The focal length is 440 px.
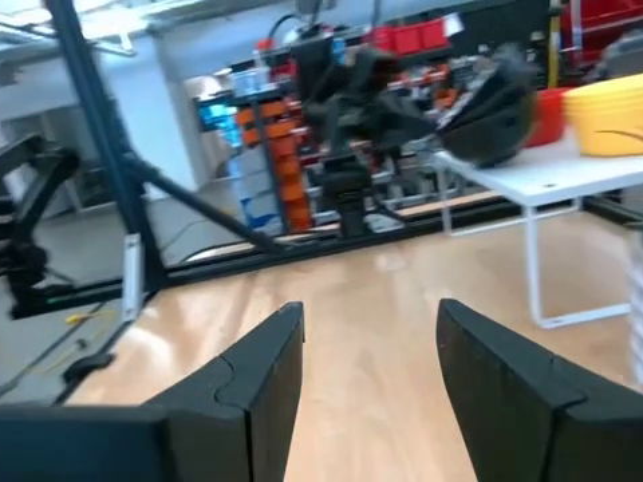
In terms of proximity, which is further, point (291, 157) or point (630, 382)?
point (291, 157)

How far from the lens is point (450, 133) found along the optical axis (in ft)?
1.56

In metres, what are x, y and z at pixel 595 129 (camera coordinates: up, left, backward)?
(0.112, -0.275, -0.432)

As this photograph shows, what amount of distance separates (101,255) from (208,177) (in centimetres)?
138.9

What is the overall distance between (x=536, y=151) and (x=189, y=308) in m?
0.53

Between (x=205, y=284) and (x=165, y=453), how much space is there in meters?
0.74

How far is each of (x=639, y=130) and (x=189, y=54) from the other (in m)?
4.52

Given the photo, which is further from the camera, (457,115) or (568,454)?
(457,115)

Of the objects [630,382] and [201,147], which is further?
[201,147]

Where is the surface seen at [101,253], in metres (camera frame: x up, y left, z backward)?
(-0.105, 1.813, -3.577)

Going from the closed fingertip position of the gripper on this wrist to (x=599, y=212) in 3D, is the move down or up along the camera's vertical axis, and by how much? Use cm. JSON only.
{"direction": "up", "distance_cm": 6.4}

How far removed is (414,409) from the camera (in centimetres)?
35.1

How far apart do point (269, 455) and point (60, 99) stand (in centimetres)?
487.5

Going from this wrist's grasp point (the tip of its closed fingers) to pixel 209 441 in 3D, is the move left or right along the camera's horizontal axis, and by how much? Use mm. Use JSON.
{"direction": "left", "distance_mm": 23}

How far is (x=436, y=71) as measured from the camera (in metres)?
2.60

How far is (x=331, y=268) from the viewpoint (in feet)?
2.26

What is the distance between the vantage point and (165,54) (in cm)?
425.3

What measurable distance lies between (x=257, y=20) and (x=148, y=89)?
4.171 ft

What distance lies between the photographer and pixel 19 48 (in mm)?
3929

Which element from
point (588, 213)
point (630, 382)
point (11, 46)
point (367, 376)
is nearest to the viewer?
point (630, 382)

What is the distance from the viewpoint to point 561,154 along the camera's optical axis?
1.593ft

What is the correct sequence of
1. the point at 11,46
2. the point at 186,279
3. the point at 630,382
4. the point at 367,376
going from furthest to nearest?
the point at 11,46 > the point at 186,279 > the point at 367,376 > the point at 630,382

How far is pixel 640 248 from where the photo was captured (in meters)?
0.26

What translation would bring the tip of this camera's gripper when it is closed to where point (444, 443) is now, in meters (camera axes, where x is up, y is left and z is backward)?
(-0.127, -0.077, -0.201)

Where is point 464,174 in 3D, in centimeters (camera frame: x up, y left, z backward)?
(8.2, -17.7, -53.8)

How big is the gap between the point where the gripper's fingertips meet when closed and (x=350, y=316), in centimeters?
42.1

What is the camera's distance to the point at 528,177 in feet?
1.40
